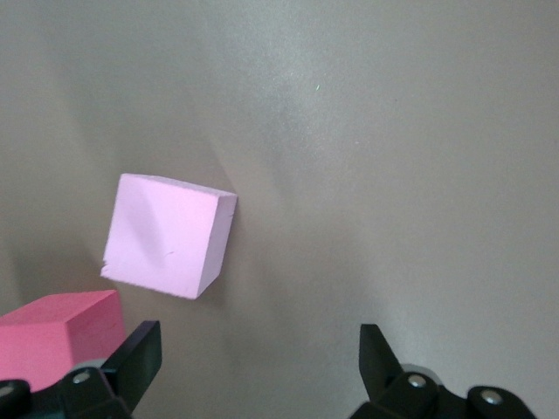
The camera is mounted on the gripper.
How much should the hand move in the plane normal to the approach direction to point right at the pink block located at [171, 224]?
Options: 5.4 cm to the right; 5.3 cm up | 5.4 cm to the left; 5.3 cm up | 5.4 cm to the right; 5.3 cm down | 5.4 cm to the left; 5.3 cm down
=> 5.4 cm to the left; 5.3 cm up
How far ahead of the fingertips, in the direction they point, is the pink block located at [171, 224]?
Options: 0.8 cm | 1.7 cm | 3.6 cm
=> 3.6 cm
